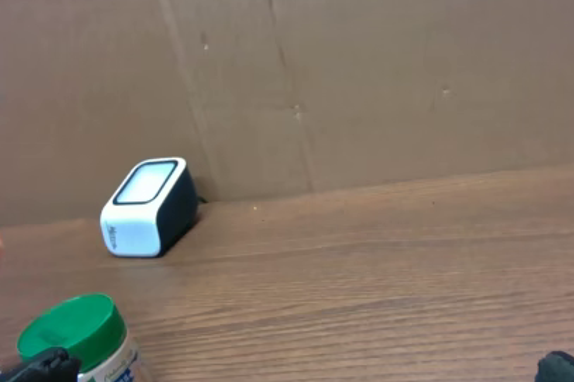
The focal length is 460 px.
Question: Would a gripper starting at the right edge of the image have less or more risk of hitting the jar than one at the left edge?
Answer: less

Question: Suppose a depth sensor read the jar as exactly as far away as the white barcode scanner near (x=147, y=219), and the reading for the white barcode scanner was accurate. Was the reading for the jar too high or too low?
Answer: too high

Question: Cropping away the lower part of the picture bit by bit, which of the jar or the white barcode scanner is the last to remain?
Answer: the white barcode scanner

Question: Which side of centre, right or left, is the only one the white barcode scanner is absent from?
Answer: right

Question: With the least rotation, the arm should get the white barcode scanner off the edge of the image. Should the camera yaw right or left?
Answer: right

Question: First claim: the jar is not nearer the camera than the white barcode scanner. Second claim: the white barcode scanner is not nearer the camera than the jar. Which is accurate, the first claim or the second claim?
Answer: the second claim

